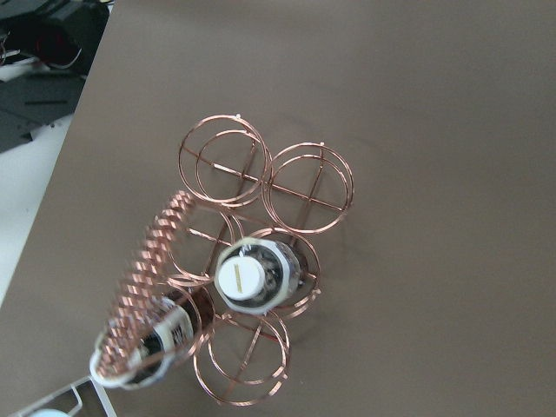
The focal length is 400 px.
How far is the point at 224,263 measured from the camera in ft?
1.07

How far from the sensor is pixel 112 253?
0.46 metres

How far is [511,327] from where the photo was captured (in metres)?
0.45

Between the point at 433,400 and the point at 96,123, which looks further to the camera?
the point at 96,123

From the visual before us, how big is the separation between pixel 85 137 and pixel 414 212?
1.290 ft

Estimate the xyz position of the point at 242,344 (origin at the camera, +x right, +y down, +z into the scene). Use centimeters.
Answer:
(-4.0, 15.0, 45.5)

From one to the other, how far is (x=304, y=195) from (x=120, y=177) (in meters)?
0.21

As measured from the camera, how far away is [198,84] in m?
0.48

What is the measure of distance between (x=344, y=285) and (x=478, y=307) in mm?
152

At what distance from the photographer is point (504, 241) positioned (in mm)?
459

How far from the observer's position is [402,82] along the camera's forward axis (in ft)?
1.56

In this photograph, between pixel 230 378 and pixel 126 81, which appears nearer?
pixel 230 378

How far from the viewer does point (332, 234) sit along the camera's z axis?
1.516ft

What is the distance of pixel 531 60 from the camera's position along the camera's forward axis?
0.47 metres

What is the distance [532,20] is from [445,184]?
226 millimetres

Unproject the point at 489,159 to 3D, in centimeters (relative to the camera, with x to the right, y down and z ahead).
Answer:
(24.3, -5.9, 46.6)

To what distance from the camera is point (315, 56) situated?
18.85 inches

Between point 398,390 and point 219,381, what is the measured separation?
0.20 meters

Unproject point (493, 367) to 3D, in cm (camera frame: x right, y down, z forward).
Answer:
(23.8, 17.5, 44.8)

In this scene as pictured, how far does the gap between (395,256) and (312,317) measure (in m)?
0.12
